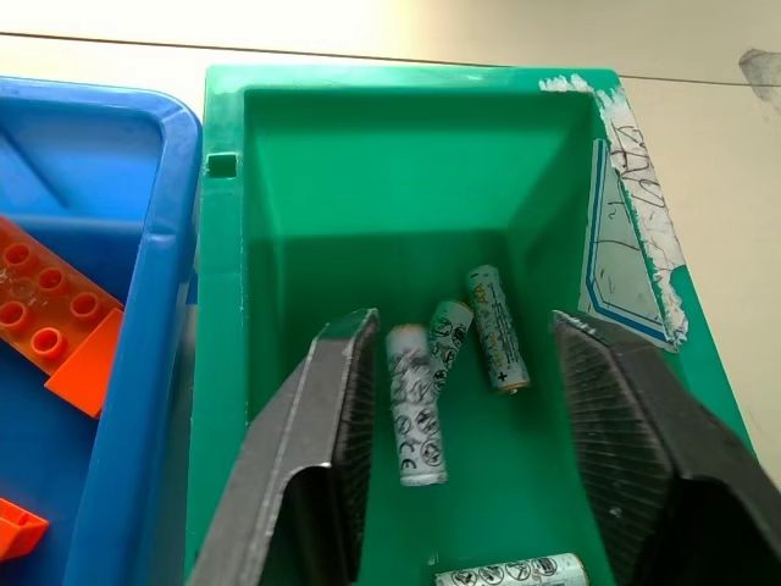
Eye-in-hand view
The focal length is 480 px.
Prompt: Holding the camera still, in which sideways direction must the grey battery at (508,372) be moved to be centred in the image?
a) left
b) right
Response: a

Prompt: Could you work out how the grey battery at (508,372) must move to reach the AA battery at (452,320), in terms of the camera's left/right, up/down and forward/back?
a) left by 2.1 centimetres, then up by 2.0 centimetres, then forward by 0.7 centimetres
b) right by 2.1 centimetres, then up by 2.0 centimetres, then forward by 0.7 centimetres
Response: a

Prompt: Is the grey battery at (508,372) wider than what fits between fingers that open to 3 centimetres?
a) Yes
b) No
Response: b

